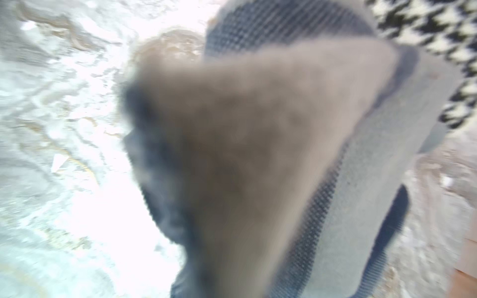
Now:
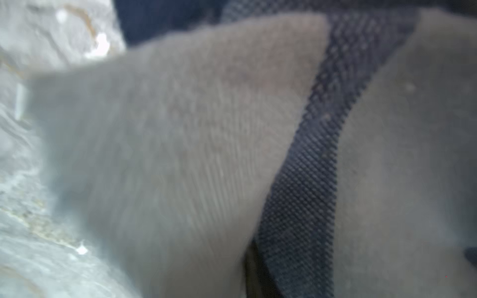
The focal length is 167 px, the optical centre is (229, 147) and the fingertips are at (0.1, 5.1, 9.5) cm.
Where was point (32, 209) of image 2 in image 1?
[51, 226]
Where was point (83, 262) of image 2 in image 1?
[80, 263]
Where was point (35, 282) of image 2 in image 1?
[43, 287]
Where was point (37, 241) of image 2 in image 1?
[51, 250]
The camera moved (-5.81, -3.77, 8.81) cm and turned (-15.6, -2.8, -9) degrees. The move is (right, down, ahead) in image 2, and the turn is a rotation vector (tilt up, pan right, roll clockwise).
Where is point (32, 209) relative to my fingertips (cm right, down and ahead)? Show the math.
Match in image 1: (51, 226)
Lens distortion: small
Corrected for the turn = (51, 226) rotated by (15.6, 2.8, 9) degrees = (72, 149)
Parallax in y = 149 - 209 = -60 px
Pixels from centre = 149 - 147 = 2 px
Depth = (focal length * move down - pixels from centre * move ahead) / parallax = (167 * (-3.77) - 2 * 8.81) / (-60) = (-629.59 - 17.62) / (-60) = -647.21 / (-60) = 10.8 cm
Right of the camera ~ -12.8 cm
Down from the camera ~ 3.8 cm
Offset = (right, down, depth) - fingertips = (-12.8, 3.8, 10.8) - (0.1, 5.1, 9.5) = (-12.9, -1.3, 1.3) cm
Would closing now pinch that exact spot? no
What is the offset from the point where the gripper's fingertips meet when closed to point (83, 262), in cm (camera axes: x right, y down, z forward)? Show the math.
Match in image 1: (80, 263)
Lens distortion: small
Corrected for the turn = (80, 263) rotated by (15.6, 2.8, 9) degrees = (99, 183)
Parallax in y = 183 - 262 = -79 px
Pixels from centre = 183 - 147 = 36 px
Depth = (focal length * move down - pixels from centre * move ahead) / parallax = (167 * (-3.77) - 36 * 8.81) / (-79) = (-629.59 - 317.16) / (-79) = -946.75 / (-79) = 12.0 cm
Right of the camera ~ -10.5 cm
Down from the camera ~ 7.8 cm
Offset = (right, down, depth) - fingertips = (-10.5, 7.8, 12.0) - (0.1, 5.1, 9.5) = (-10.6, 2.7, 2.5) cm
Would closing now pinch that exact spot? no
